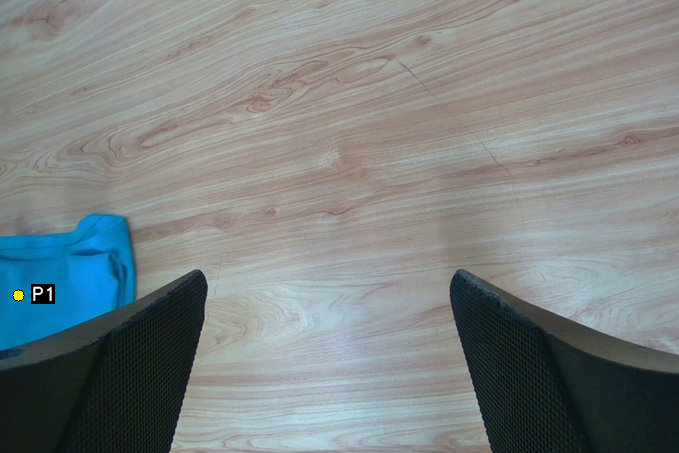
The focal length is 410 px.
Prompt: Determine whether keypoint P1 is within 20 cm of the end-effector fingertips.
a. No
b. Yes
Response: a

